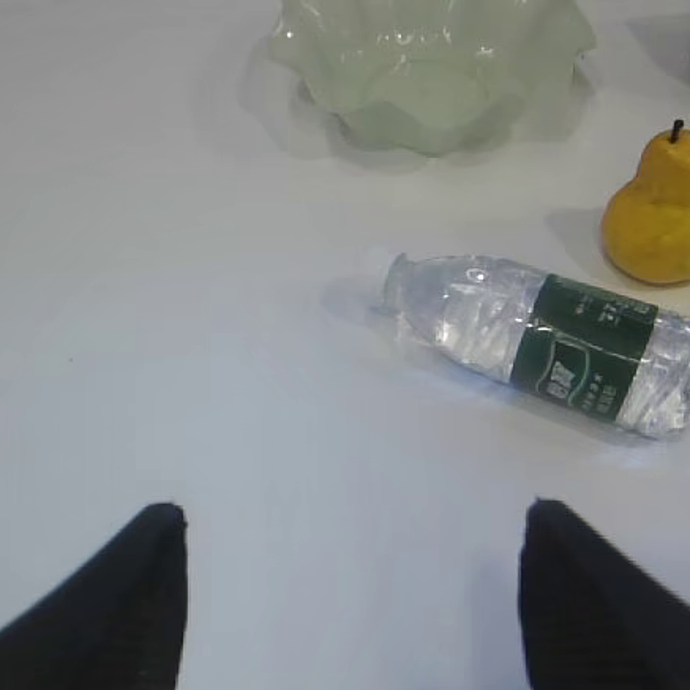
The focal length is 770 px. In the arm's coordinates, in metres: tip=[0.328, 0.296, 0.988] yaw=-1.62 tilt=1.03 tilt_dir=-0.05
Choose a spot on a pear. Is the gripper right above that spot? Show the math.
Pear: pixel (673, 218)
Spot straight below the gripper: below the image
Offset right in the image ~ 0.175 m
Offset up in the image ~ 0.267 m
Image right, in the arm's axes = (cos(yaw), sin(yaw)) = (cos(-1.62), sin(-1.62)) = (-0.049, -0.999)
Image up, in the arm's axes = (-sin(yaw), cos(yaw)) = (0.999, -0.049)
Move = offset right * image right + offset up * image up = 0.175 * (-0.049, -0.999) + 0.267 * (0.999, -0.049) = (0.258, -0.188) m
Goal = tip + move = (0.328, 0.296) + (0.258, -0.188) = (0.586, 0.108) m
Distance to move = sqrt(0.258**2 + (-0.188)**2) = 0.319 m
Lined up (within 0.02 m)? 0.319 >= 0.02, so no
